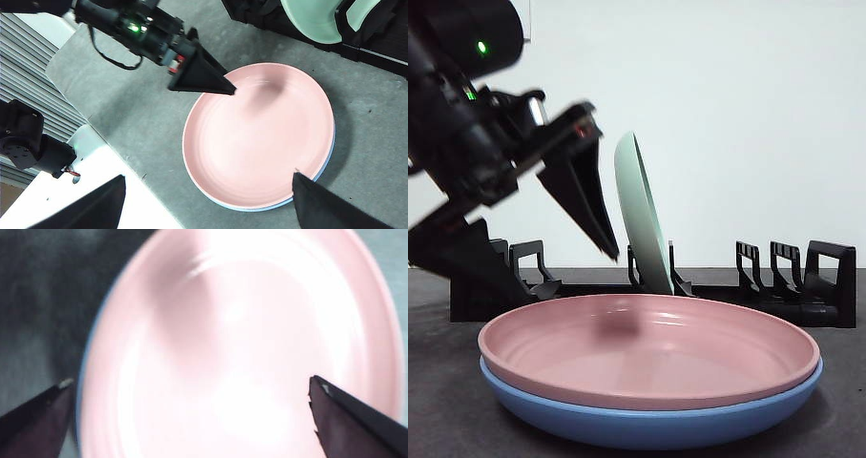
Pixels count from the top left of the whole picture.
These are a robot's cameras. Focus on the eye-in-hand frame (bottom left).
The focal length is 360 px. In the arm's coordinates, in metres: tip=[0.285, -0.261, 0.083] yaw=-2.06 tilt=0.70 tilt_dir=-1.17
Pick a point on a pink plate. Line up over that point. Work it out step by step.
Pink plate: pixel (249, 341)
Spot straight below the gripper: (142, 381)
Gap right in the picture ≈ 0.064 m
Gap up in the picture ≈ 0.020 m
Picture right, in the arm's axes = (cos(yaw), sin(yaw)) = (cos(-2.06), sin(-2.06)) = (-0.470, -0.883)
Picture up, in the arm's axes = (-sin(yaw), cos(yaw)) = (0.883, -0.470)
Move = gap right · picture right + gap up · picture up = 0.064 · (-0.470, -0.883) + 0.020 · (0.883, -0.470) = (-0.012, -0.066) m
Goal = tip + move = (0.285, -0.261) + (-0.012, -0.066) = (0.273, -0.327) m
Distance to move = √((-0.012)² + (-0.066)²) = 0.067 m
Lined up before the move (within 0.02 m)? 0.067 ≥ 0.02, so no
